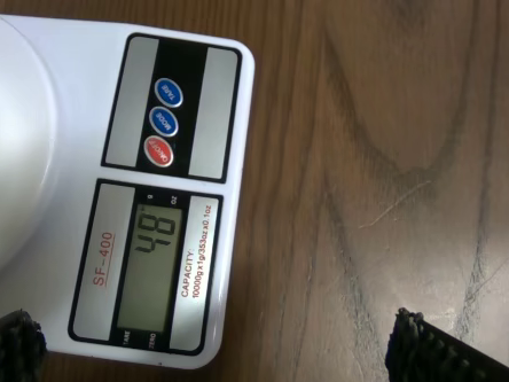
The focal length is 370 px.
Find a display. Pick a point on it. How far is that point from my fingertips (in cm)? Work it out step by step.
Where the fingertips would meet: at (214, 338), depth: about 9.5 cm
Display: at (155, 234), depth: about 16.0 cm
Ahead = object depth - fingertip depth = 16.0 - 9.5 = 6.5 cm
Right of the fingertips: about -2.6 cm
Down from the fingertips: about -2.2 cm
Total distance = sqrt(ahead^2 + right^2 + down^2) = sqrt(6.5^2 + (-2.6)^2 + (-2.2)^2) = 7.3 cm
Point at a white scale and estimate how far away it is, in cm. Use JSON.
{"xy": [89, 244], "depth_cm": 15.8}
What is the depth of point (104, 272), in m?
0.16
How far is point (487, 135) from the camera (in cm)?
17.8
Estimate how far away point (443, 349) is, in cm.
7.8
